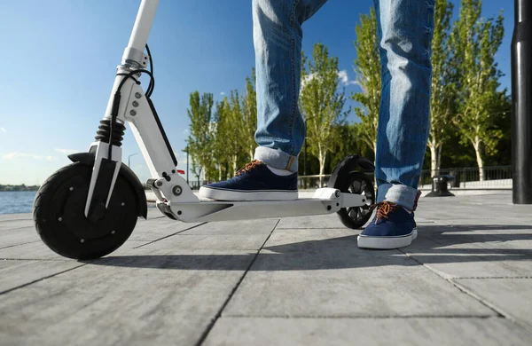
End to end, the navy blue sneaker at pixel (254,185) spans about twenty-eight centimetres.
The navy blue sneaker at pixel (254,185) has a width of eleven centimetres.
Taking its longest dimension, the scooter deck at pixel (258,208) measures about fifty-six centimetres.
